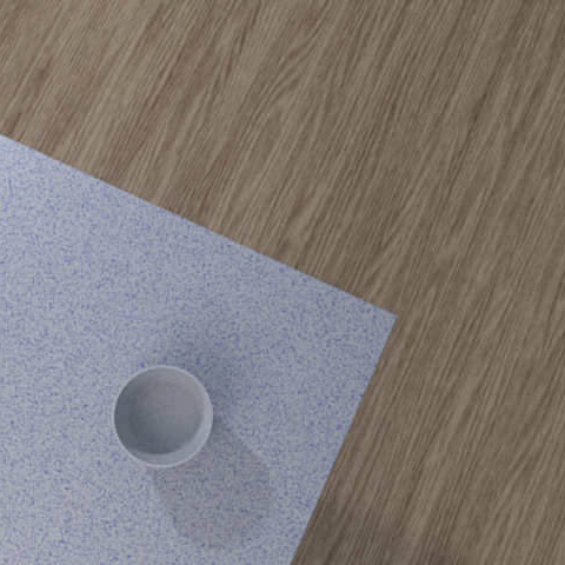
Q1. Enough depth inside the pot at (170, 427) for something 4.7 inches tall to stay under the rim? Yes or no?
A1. no

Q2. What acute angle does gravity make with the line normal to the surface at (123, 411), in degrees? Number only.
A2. 77

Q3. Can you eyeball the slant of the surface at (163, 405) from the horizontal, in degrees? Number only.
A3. 0

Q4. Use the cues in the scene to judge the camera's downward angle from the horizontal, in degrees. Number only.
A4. 78

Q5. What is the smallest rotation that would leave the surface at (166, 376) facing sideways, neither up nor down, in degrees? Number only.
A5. 13

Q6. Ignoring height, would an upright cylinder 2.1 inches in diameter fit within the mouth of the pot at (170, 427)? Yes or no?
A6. yes

